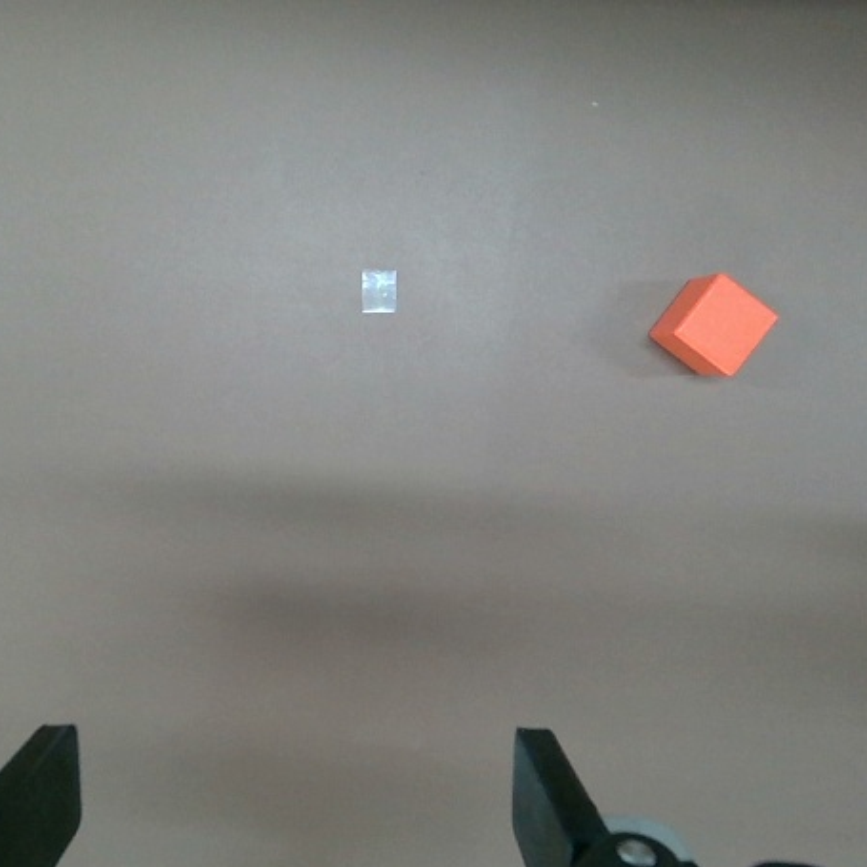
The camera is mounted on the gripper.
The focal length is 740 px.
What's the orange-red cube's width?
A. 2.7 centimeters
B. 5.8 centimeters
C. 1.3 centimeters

B. 5.8 centimeters

